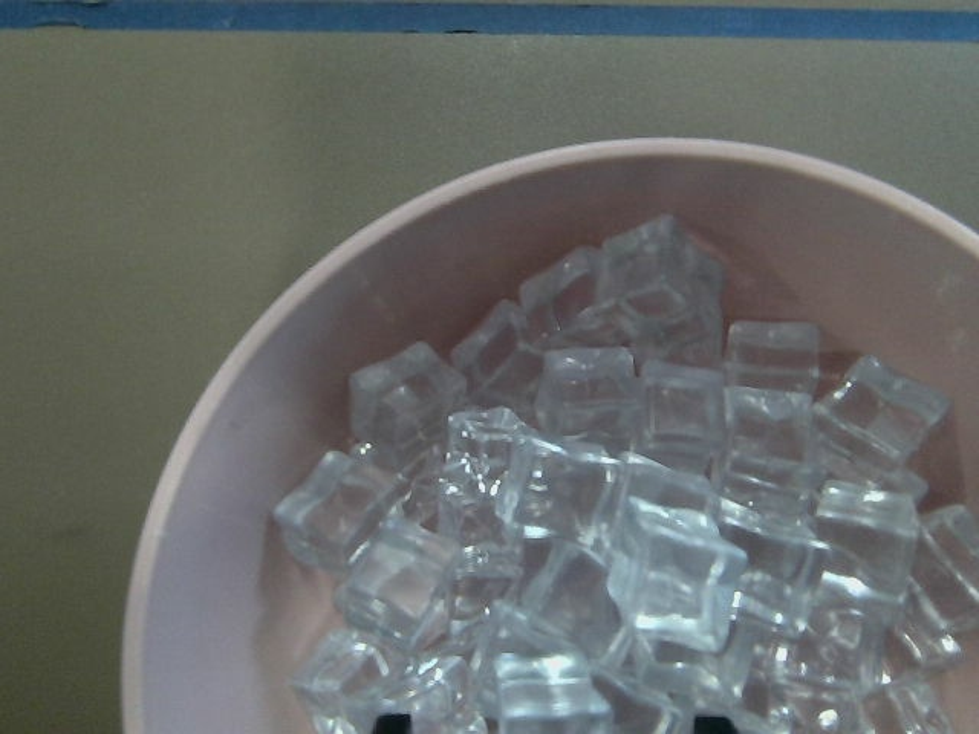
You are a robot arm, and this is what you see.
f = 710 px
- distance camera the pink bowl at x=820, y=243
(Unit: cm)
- 15.3 cm
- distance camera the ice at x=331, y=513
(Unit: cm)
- 17.6 cm
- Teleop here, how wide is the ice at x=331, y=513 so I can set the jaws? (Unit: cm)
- 2.9 cm
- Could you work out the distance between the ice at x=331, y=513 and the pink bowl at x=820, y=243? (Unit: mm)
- 130 mm
